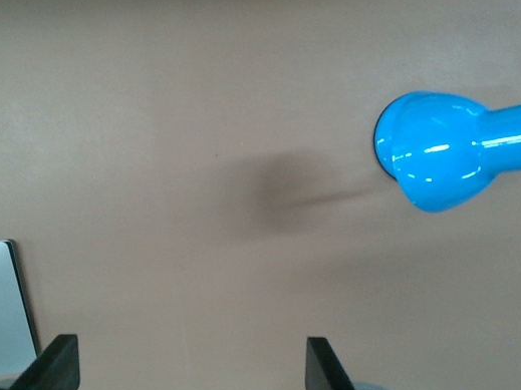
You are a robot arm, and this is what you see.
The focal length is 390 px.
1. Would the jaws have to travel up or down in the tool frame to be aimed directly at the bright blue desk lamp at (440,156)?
Up.
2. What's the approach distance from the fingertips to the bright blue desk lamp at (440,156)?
194 mm.
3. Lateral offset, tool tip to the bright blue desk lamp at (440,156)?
211 mm to the right.
